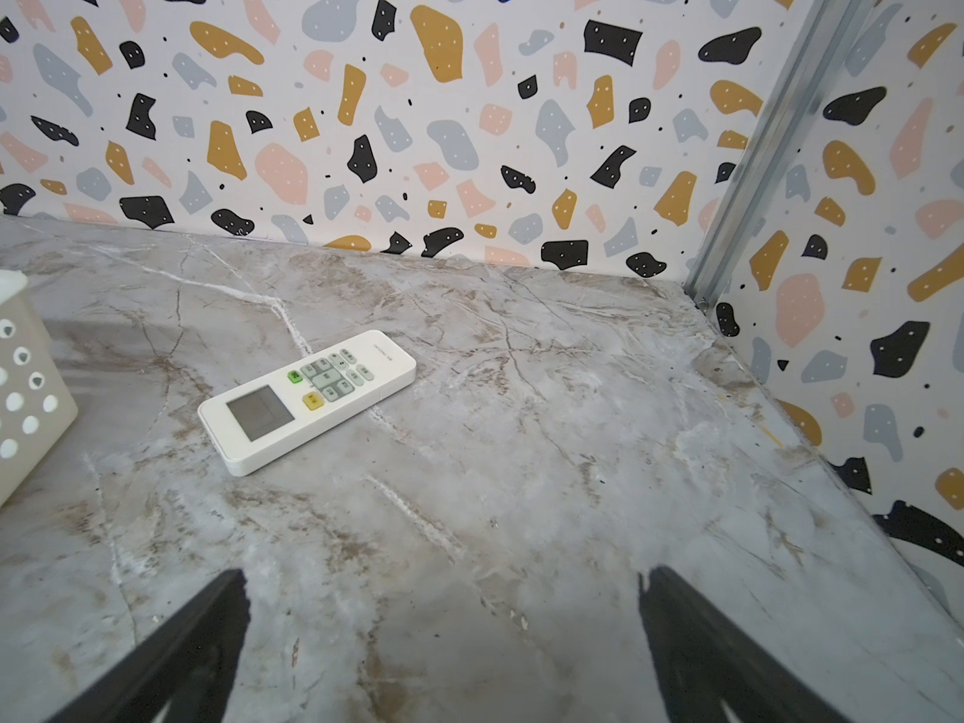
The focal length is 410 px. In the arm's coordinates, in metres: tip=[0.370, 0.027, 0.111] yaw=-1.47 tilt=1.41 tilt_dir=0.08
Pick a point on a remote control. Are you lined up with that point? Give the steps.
Remote control: at (309, 400)
Going straight down, the gripper lands: below the picture
Gap right in the picture ≈ -0.074 m
Gap up in the picture ≈ 0.140 m
Picture right, in the arm's axes = (cos(yaw), sin(yaw)) = (cos(-1.47), sin(-1.47)) = (0.101, -0.995)
Picture up, in the arm's axes = (-sin(yaw), cos(yaw)) = (0.995, 0.101)
Move = gap right × picture right + gap up × picture up = -0.074 × (0.101, -0.995) + 0.140 × (0.995, 0.101) = (0.132, 0.088) m
Goal = tip + move = (0.370, 0.027) + (0.132, 0.088) = (0.502, 0.115) m
Distance to move = √(0.132² + 0.088²) = 0.159 m
Lined up (within 0.02 m)? 0.159 ≥ 0.02, so no
